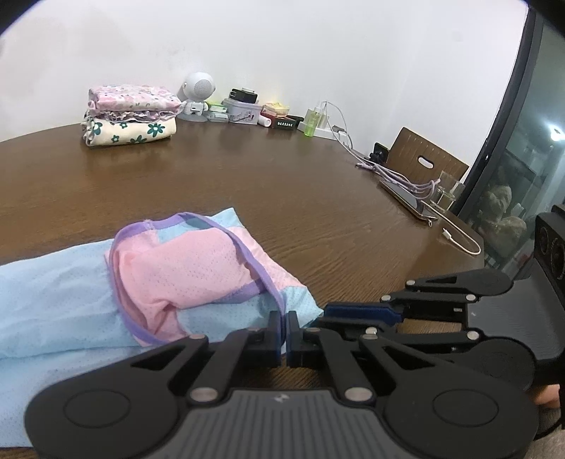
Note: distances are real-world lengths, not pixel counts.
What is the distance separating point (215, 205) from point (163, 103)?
0.827ft

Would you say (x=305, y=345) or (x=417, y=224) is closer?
(x=305, y=345)

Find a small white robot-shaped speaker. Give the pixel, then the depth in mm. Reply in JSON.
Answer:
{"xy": [197, 95], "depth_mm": 549}

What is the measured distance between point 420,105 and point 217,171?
56.14 inches

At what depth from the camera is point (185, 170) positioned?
0.346 m

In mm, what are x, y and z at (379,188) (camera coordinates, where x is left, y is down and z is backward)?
(-231, -163, -585)

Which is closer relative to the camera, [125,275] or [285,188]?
[125,275]

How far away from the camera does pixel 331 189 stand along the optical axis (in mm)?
456

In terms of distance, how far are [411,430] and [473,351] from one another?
9.3 centimetres

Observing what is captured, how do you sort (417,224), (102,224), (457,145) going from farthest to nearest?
(457,145) → (417,224) → (102,224)

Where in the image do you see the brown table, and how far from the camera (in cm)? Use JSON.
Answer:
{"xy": [283, 184], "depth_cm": 40.3}

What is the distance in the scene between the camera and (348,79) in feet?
3.082

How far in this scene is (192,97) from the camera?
0.554 meters

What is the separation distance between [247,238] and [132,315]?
12.5 cm

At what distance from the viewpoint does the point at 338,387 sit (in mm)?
63

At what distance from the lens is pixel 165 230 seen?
21.7 cm

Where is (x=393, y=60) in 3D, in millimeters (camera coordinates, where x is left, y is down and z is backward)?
(-589, -1044, -1021)

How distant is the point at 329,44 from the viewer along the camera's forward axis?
2.439ft

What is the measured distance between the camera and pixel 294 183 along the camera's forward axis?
16.58 inches
